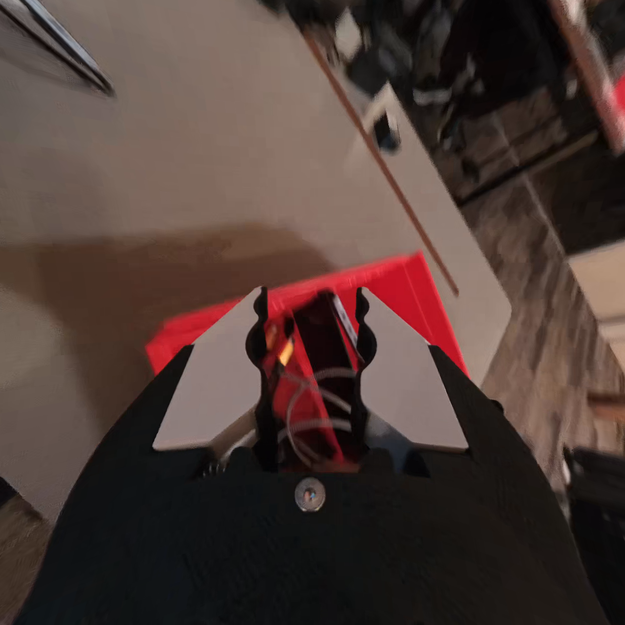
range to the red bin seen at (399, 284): 339 mm.
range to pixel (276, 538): 45 mm.
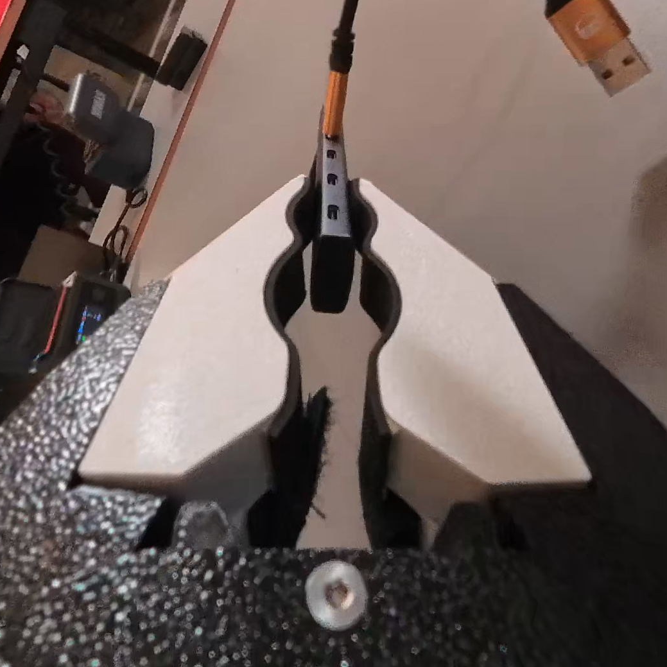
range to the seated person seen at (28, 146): 1457 mm.
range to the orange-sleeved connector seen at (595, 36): 130 mm.
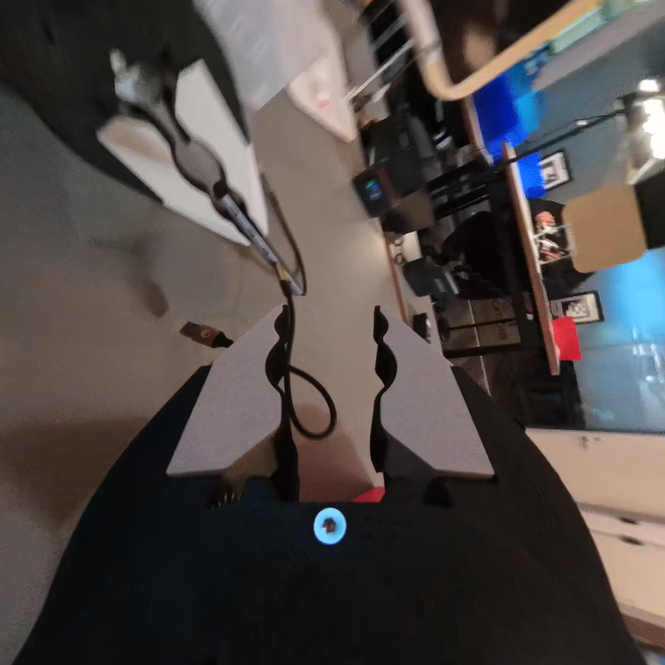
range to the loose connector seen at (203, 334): 209 mm.
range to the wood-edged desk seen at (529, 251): 1390 mm.
